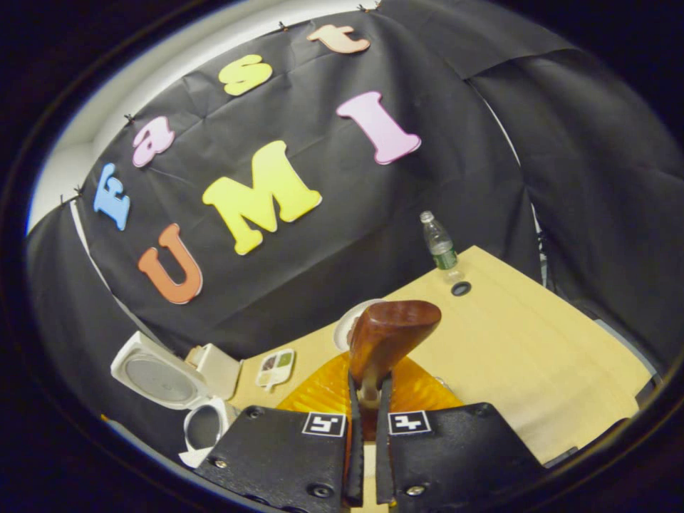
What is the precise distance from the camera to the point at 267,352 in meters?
0.751

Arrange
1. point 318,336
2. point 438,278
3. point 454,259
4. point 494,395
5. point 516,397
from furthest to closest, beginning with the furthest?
point 318,336 > point 438,278 > point 454,259 > point 494,395 > point 516,397

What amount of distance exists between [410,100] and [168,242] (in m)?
1.077

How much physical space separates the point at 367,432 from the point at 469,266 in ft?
2.082

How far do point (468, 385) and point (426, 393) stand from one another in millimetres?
336

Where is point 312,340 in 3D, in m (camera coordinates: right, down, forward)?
(-0.101, 0.307, 0.695)

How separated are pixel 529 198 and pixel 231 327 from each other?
136.7 cm

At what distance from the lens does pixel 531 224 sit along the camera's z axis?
2.345 ft

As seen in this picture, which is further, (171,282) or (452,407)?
(171,282)

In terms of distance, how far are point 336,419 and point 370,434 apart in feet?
0.053

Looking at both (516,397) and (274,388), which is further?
(274,388)

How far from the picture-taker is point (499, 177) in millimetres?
662

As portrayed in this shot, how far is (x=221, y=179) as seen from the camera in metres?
0.695

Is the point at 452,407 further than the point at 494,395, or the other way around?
the point at 494,395

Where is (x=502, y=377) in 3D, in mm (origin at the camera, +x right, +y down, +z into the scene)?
(266, 234, 264)

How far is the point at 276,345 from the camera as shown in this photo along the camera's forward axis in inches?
33.28

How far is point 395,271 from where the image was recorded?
782 mm

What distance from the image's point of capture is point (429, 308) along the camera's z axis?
0.258 feet

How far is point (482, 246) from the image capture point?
751mm

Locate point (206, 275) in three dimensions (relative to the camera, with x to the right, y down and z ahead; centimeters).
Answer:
(-51.9, 7.7, 76.0)

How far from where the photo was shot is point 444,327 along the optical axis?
1.486 ft

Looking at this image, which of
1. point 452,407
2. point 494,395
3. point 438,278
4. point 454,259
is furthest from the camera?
point 438,278

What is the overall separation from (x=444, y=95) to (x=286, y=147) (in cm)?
62.1
